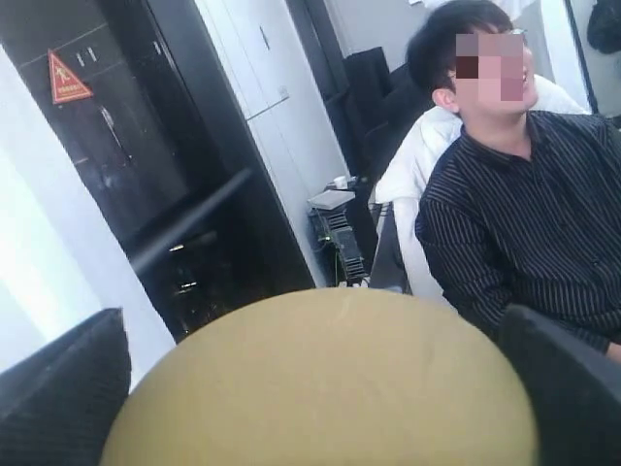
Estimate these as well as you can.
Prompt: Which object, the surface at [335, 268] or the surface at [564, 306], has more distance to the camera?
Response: the surface at [335, 268]

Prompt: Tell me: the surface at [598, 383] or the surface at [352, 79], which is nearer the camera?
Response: the surface at [598, 383]

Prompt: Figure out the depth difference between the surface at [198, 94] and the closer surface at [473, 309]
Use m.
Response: 1.33 m

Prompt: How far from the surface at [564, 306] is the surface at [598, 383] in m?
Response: 0.99 m

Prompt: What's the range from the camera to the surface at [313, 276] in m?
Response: 2.65 m

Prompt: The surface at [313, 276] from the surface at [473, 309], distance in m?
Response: 1.67 m

